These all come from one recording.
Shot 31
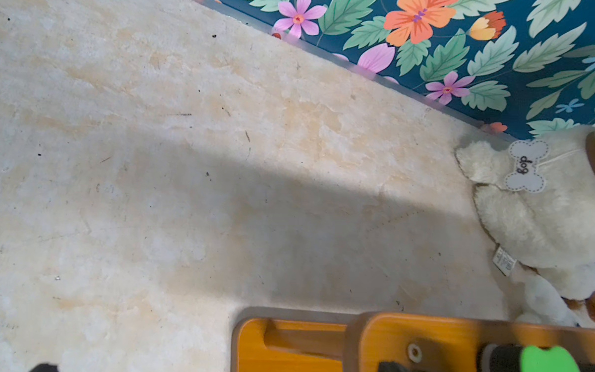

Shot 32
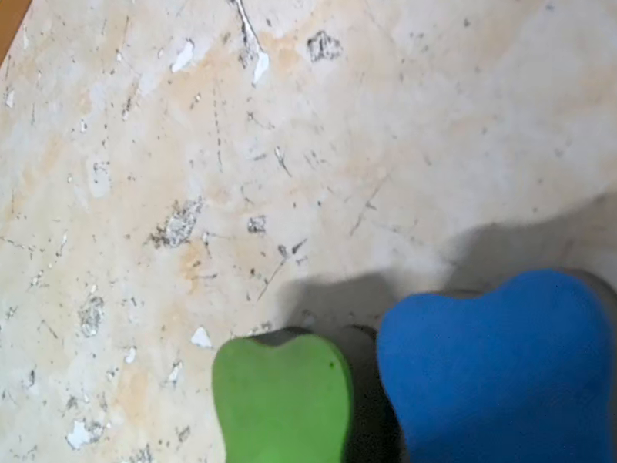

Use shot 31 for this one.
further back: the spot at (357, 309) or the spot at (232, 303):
the spot at (357, 309)
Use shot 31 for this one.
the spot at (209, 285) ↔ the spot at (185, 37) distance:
0.239 m
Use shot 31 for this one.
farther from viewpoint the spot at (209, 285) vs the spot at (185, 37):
the spot at (185, 37)
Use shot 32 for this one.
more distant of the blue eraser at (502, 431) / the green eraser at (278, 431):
the green eraser
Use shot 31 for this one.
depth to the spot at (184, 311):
0.244 m
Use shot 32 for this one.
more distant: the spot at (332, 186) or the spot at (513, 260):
the spot at (332, 186)
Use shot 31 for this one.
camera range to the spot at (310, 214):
0.342 m
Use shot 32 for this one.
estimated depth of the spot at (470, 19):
0.101 m
